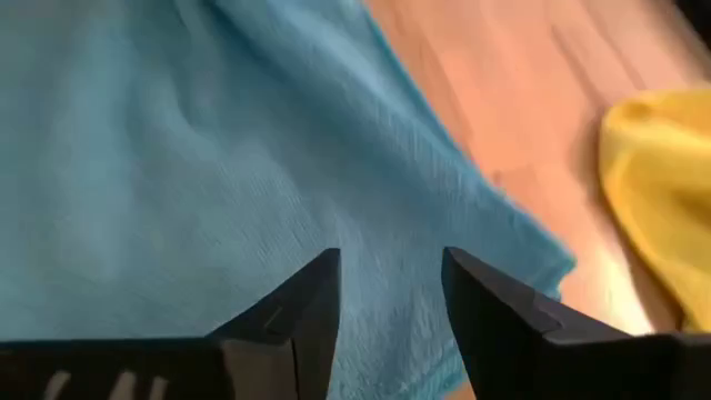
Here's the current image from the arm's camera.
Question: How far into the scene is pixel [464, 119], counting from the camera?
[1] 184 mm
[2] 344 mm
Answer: [1] 184 mm

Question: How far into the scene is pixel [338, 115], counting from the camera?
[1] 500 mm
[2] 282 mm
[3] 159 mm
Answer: [3] 159 mm

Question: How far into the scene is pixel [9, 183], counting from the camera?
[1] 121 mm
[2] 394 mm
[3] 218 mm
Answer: [1] 121 mm

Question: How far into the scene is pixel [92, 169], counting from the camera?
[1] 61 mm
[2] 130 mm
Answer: [2] 130 mm

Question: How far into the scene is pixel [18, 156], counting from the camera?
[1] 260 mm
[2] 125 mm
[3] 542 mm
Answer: [2] 125 mm

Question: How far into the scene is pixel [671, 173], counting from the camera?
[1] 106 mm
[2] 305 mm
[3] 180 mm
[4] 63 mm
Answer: [3] 180 mm

